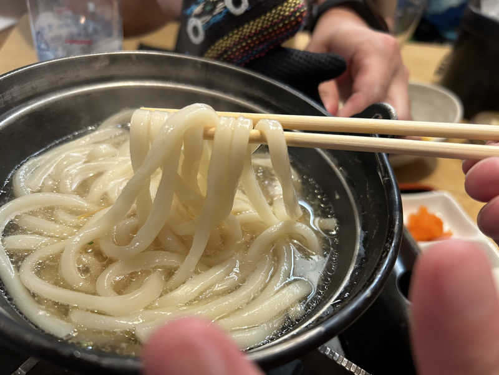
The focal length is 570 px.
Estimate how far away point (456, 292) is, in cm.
25.1
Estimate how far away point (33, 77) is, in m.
0.399
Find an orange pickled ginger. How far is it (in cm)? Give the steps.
Pixel: (426, 225)
Opposite edges: (408, 217), (450, 236)
Apparent size = √((450 - 408)² + (236 - 217)²) = 46 px
Actual size ≈ 4.0 cm
Depth = focal length · actual size / apparent size = 570 · 4.0 / 46 = 49.6 cm
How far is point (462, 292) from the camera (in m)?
0.251
